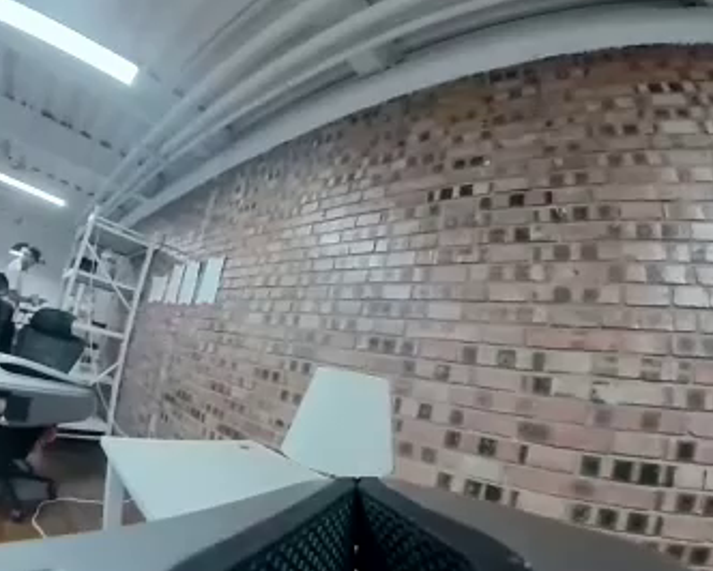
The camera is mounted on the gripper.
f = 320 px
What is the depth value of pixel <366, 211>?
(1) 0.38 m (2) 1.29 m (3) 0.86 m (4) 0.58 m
(2) 1.29 m
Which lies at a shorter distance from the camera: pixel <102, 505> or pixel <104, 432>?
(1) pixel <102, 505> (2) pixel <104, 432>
(1) pixel <102, 505>
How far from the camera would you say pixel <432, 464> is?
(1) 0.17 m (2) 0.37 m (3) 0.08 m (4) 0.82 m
(4) 0.82 m
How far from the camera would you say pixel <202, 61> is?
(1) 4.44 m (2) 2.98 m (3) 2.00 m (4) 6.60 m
(3) 2.00 m
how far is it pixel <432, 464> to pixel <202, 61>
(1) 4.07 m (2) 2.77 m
(2) 2.77 m
